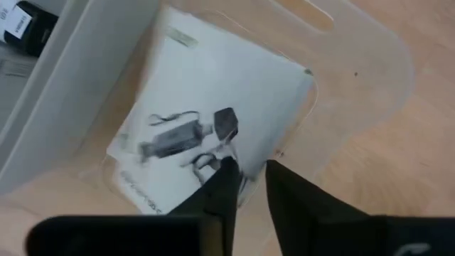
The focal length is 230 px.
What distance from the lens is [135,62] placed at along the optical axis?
6.93 inches

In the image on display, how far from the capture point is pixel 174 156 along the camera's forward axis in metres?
0.131

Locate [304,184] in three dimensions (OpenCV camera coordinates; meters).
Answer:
(0.025, 0.018, 0.076)

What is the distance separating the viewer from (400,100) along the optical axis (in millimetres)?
173

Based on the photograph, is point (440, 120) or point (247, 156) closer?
point (247, 156)

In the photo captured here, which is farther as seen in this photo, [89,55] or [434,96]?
[434,96]

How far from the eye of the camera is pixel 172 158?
0.431ft

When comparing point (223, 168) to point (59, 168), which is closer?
point (223, 168)

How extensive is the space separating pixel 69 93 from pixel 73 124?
3.7 cm

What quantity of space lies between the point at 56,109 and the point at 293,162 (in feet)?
0.522

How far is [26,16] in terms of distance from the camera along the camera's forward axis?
0.153 metres

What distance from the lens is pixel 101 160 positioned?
0.189 metres

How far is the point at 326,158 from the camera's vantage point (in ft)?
0.594

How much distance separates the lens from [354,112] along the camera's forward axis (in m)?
0.175

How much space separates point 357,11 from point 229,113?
4.99 inches

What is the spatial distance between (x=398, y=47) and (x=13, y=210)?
1.110 ft

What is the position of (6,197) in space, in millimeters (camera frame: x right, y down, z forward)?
(-191, 59, 197)
